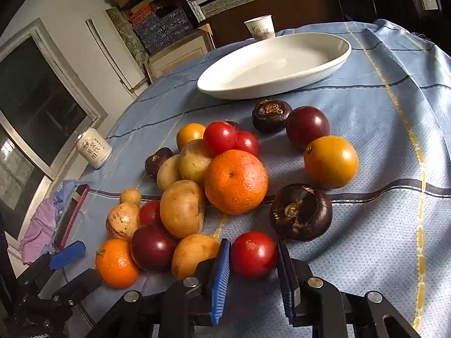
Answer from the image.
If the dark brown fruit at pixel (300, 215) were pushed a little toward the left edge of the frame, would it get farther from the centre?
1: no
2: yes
1

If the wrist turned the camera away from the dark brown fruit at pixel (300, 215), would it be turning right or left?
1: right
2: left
2

